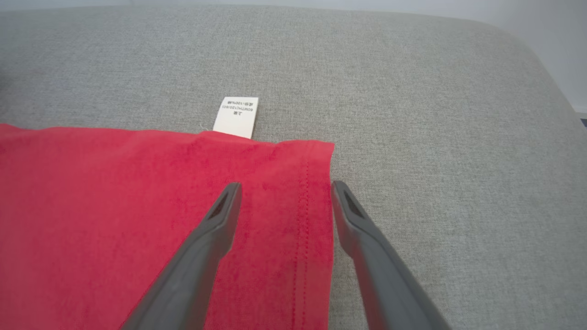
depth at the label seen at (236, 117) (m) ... 0.16
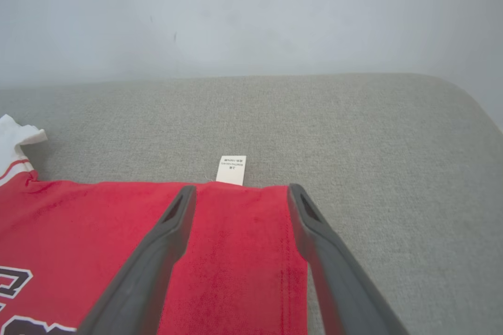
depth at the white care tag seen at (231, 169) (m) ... 0.23
